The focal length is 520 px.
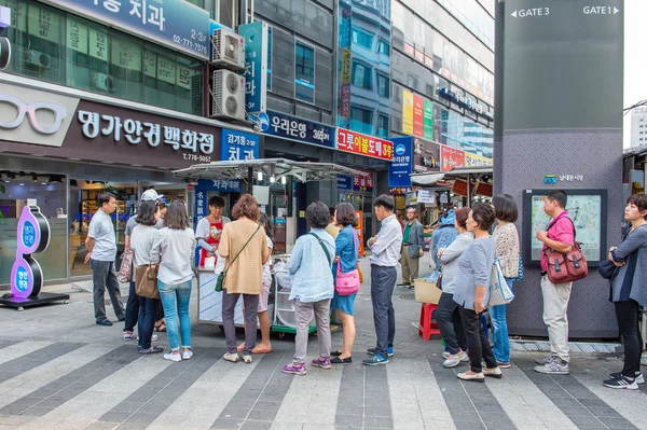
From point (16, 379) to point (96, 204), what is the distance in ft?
23.4

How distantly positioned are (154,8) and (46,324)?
8058 mm

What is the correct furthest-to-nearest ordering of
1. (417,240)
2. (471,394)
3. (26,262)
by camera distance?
(417,240), (26,262), (471,394)

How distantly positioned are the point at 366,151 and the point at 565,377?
1527 cm

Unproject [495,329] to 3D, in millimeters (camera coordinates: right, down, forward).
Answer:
(1804, 1199, 5406)

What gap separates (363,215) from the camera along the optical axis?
22.8 metres

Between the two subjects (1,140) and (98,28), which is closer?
(1,140)

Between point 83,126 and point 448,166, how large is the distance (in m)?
19.3

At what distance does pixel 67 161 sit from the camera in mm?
10773

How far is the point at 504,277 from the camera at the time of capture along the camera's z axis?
5.50 metres

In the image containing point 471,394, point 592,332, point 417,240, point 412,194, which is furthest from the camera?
point 412,194

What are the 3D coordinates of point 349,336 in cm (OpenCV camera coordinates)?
(29, 132, 559)

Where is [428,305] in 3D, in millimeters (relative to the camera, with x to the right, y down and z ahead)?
(1375, 1185, 6742)

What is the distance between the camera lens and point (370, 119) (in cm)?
2114

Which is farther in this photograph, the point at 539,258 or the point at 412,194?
the point at 412,194

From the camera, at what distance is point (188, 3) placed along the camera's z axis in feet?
42.6

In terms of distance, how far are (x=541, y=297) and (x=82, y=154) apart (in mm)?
9003

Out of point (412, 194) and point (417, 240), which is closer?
point (417, 240)

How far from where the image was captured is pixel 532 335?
649 centimetres

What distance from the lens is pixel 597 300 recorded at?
633cm

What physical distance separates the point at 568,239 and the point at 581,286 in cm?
142

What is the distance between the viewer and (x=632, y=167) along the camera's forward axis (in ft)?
22.0

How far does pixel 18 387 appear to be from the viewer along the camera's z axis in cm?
482
